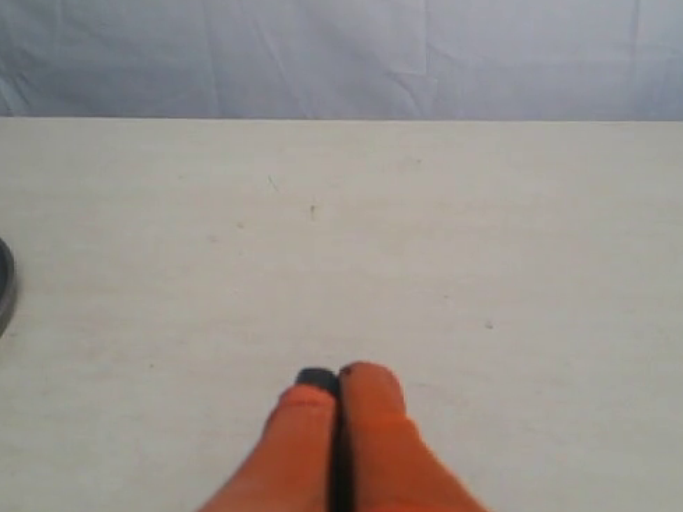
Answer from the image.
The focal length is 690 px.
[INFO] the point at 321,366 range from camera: 38.9 centimeters
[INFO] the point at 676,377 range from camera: 37.0 centimeters
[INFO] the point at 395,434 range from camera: 9.2 centimeters
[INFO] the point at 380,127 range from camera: 66.4 centimeters
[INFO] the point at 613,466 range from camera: 32.5 centimeters
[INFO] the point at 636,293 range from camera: 43.0 centimeters
